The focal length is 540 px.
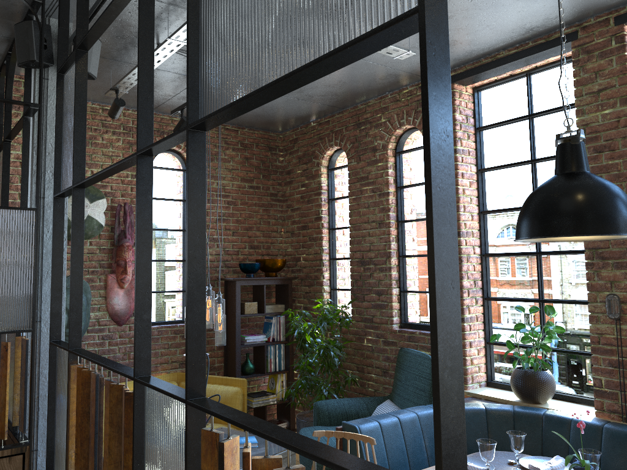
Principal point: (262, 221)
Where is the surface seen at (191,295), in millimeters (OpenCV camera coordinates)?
(-171, 181, 1304)

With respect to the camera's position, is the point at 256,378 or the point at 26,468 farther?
the point at 256,378

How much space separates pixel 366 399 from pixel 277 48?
394 centimetres

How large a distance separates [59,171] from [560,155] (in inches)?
92.2

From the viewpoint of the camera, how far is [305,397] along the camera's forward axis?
4.77 meters

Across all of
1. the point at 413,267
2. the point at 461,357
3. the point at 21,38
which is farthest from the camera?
the point at 413,267

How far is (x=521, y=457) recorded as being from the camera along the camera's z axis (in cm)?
306

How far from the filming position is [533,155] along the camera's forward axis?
400 cm

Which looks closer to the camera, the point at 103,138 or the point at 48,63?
the point at 48,63

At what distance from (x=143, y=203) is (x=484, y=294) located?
3.43 metres

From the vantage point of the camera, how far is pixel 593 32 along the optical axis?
3.43 metres

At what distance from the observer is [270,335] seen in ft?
18.3

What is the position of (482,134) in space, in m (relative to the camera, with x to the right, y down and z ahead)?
(1.78, -0.70, 4.37)

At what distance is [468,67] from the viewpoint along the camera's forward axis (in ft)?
13.7

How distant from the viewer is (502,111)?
4.24 m

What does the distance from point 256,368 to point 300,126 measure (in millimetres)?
2622

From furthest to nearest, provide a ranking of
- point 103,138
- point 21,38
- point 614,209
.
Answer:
1. point 103,138
2. point 21,38
3. point 614,209

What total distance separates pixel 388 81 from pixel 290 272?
92.6 inches

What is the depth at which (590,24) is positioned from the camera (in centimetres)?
344

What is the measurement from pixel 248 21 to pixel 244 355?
16.1 ft

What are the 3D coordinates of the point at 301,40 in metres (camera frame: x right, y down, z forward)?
(0.07, -0.34, 1.02)

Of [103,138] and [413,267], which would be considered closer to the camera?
[413,267]

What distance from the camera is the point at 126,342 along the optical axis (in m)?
5.00
